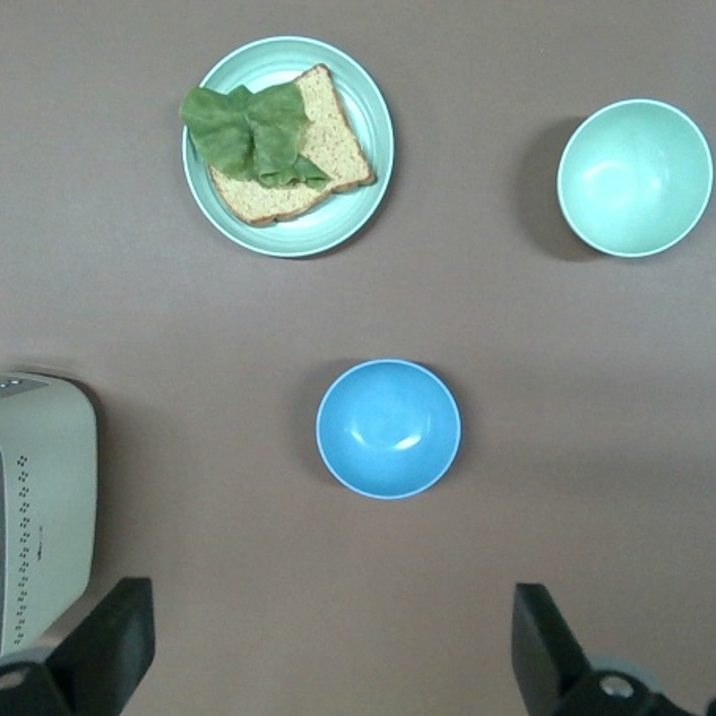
teleop here, will the green bowl seen at column 636, row 174 fit between the pads at 5 centimeters open? Write 1 for yes and 0 for no.
0
teleop here, will the blue bowl seen at column 390, row 426 fit between the pads at 30 centimeters open? Write 1 for yes and 0 for no.
1
Distance between the green bowl seen at column 636, row 174 and the blue bowl seen at column 390, row 426 please
In centimetres, please. Roughly is fine.
34
